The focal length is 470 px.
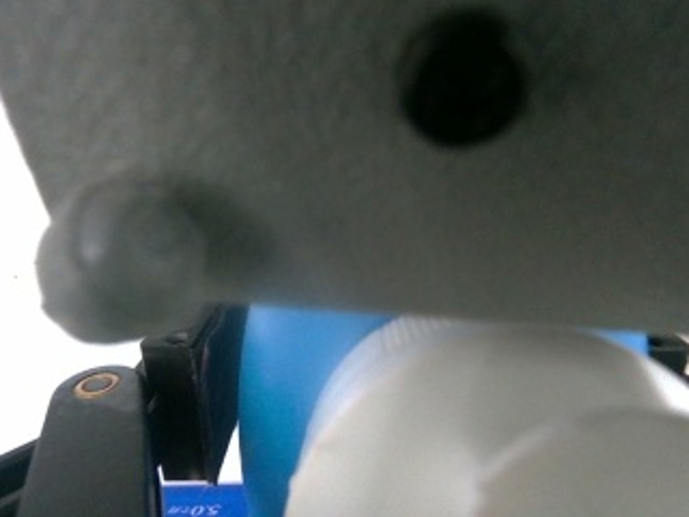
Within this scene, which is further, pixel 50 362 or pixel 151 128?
pixel 50 362

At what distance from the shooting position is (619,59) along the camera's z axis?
0.038 m

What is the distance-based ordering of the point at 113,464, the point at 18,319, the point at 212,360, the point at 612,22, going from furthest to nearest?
1. the point at 18,319
2. the point at 212,360
3. the point at 113,464
4. the point at 612,22

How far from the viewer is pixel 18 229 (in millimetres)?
290

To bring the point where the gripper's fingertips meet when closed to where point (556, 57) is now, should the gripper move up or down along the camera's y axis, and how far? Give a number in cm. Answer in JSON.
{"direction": "up", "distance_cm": 2.4}

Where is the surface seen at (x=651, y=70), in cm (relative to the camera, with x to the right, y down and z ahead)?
(2.5, -1.6, 3.8)

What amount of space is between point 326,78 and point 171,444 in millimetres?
80

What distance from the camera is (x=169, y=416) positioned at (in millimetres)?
90

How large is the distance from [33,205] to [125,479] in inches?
11.21

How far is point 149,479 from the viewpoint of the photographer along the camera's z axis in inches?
2.60

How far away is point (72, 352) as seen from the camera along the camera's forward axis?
0.301 meters

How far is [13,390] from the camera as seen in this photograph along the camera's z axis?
0.301 metres

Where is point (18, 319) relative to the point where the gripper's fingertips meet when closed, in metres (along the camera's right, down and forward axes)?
(-0.218, 0.032, 0.183)

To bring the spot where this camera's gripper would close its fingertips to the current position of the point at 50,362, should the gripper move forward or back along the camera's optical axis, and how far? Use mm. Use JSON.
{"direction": "forward", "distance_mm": 187}

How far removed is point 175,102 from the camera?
0.042 m

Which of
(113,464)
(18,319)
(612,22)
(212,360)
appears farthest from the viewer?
(18,319)

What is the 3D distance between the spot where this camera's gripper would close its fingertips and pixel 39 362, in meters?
0.285

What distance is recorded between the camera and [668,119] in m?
0.041

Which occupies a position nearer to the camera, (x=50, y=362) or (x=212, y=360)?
(x=212, y=360)

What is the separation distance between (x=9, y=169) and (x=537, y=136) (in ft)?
1.096

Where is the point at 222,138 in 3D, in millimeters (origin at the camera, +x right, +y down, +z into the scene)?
(-11, -11, 44)

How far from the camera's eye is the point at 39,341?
29.9 centimetres

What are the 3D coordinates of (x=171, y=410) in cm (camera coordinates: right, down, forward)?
(-3.3, 2.9, 8.9)

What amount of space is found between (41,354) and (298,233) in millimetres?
320

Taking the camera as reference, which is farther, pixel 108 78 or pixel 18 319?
pixel 18 319

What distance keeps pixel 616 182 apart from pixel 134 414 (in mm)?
76

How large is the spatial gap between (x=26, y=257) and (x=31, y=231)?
0.017 m
